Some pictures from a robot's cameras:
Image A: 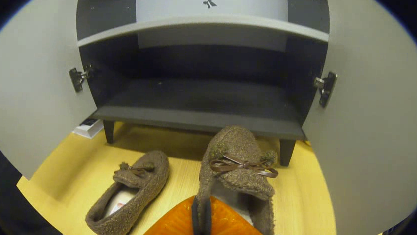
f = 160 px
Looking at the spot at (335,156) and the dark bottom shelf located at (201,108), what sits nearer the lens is the spot at (335,156).
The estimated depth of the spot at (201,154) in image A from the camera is 14.2 in.
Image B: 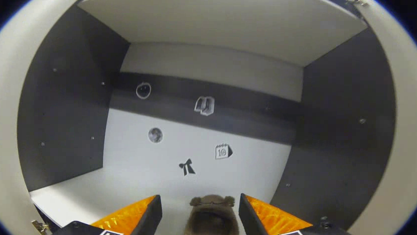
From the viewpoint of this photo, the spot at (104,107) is 14.6 in away.
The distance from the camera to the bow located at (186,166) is 14.6 in.
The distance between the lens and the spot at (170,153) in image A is 14.1 in.
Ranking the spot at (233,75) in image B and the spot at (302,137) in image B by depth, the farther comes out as the spot at (233,75) in image B.
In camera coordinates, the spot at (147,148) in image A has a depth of 14.8 in.
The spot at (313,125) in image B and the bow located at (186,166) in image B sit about 12.2 in from each other.
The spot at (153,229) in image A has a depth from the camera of 3.0 in.
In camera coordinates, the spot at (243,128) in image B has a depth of 14.3 in.
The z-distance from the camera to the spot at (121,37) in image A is 14.4 in.
